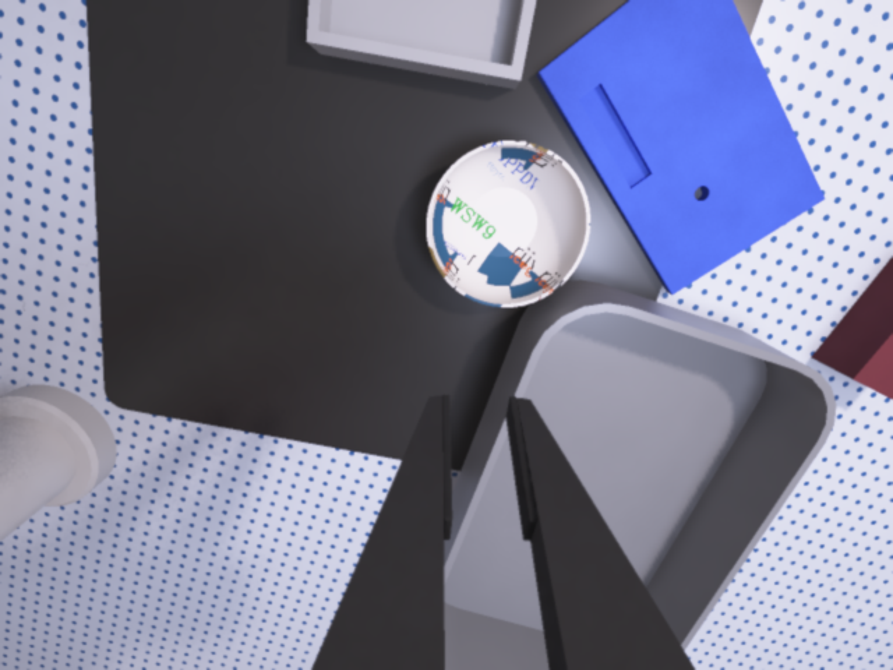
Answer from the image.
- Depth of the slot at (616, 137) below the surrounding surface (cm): 0.5
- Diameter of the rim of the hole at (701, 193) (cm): 0.9
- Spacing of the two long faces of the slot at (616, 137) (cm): 1.4
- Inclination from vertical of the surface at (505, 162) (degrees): 42
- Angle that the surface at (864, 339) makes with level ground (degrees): 90
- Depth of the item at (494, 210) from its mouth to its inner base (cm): 3.1
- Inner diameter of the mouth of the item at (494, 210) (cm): 8.6
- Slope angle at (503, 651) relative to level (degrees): 90
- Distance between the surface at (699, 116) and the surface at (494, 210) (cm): 12.2
